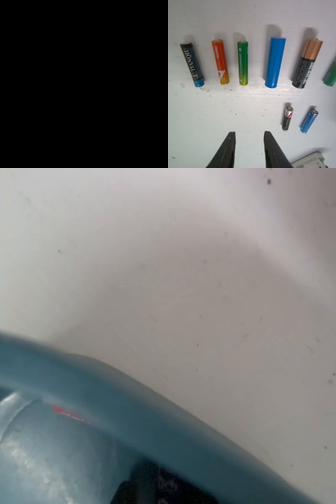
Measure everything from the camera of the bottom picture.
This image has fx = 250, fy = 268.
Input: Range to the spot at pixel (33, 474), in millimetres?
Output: Around 88 mm.
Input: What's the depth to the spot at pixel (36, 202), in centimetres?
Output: Around 8.5 cm.
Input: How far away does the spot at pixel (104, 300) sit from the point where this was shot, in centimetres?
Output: Around 8.9 cm.
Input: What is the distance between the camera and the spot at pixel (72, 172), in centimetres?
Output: Around 8.6 cm.
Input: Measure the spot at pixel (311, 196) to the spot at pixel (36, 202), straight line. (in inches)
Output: Around 3.8 in.
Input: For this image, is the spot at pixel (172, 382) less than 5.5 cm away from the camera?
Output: Nope.
